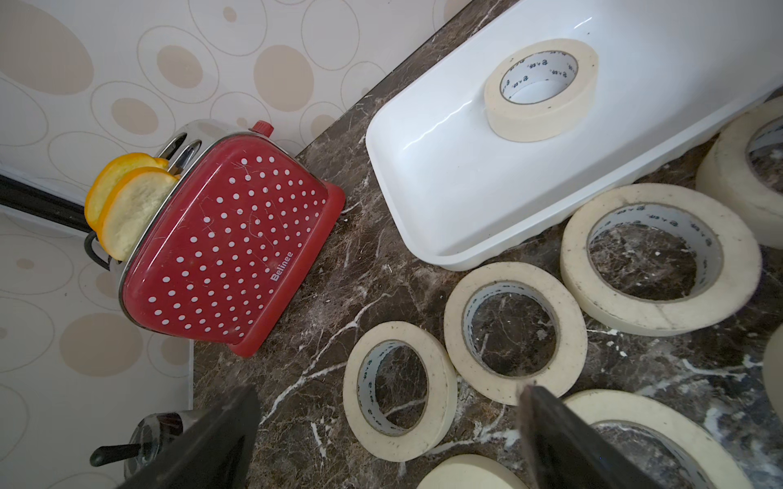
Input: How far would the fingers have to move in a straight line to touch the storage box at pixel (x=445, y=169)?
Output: Around 328 millimeters to the storage box.
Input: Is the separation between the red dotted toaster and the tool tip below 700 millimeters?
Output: yep
